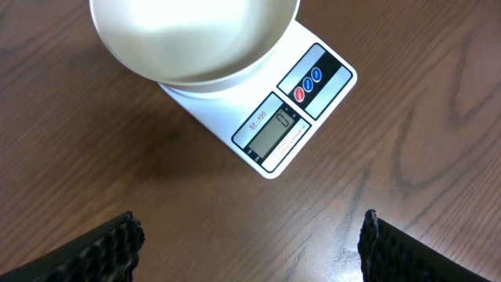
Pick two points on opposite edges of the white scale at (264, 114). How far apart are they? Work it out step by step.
True span ≈ 15.0 cm
Opposite edges: (215, 134), (307, 29)
Span in pixels = sqrt((307 - 215)^2 + (134 - 29)^2) = 140 px
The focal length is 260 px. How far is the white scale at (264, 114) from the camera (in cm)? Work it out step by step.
Distance from the camera = focal length * true span / span in pixels = 260 * 15.0 / 140 = 27.9 cm
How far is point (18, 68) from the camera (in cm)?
30.2
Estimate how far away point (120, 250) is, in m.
0.09
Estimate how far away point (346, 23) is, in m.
0.30
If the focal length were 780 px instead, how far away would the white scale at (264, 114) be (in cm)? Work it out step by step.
Distance from the camera = focal length * true span / span in pixels = 780 * 15.0 / 140 = 83.6 cm
